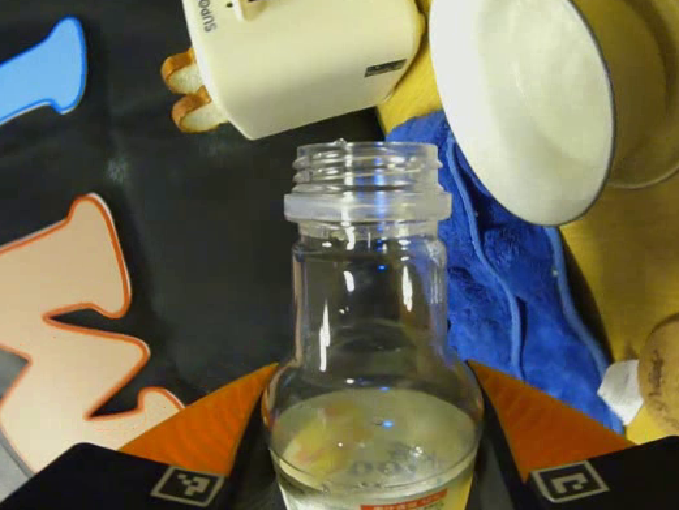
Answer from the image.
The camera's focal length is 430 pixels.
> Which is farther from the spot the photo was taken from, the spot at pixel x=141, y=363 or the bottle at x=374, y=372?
the spot at pixel x=141, y=363
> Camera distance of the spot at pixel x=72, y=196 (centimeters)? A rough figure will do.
40cm
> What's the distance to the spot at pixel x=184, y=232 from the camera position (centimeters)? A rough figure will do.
42cm
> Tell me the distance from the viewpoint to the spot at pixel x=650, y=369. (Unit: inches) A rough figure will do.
6in
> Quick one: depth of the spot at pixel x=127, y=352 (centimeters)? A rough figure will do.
40cm
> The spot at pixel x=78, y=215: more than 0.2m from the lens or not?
yep
